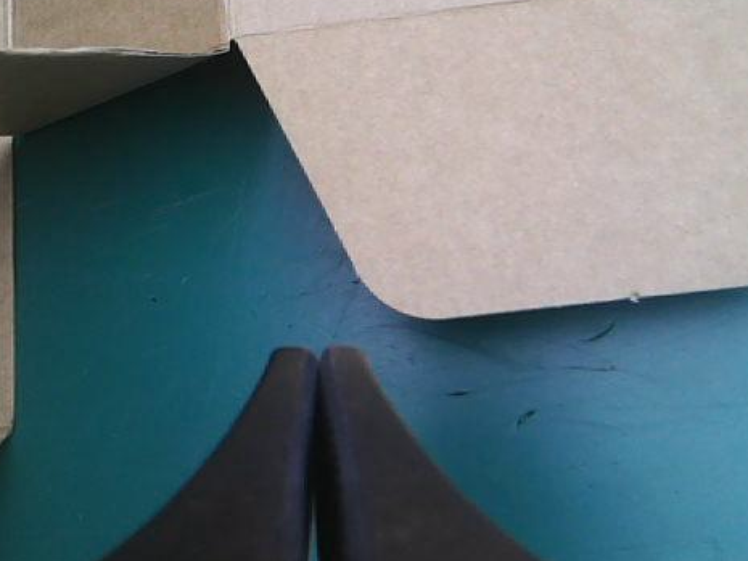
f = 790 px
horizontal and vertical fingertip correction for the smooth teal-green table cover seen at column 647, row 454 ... 0.090 metres right, 0.068 metres down
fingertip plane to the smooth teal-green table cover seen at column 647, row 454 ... 0.075 metres
